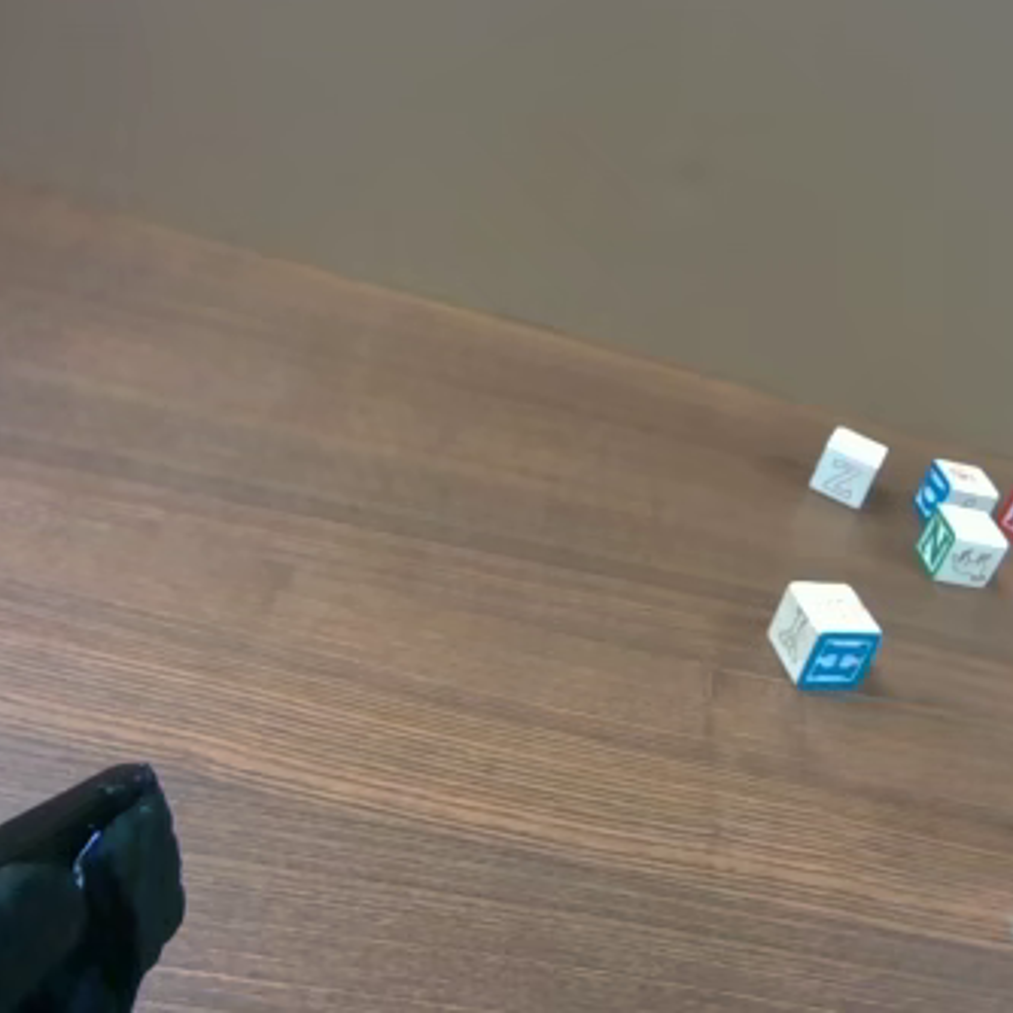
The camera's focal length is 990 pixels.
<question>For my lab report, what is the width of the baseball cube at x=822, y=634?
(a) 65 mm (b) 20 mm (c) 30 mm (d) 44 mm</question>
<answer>(d) 44 mm</answer>
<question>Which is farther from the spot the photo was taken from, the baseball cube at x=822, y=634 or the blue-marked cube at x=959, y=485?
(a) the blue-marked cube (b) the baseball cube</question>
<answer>(a) the blue-marked cube</answer>
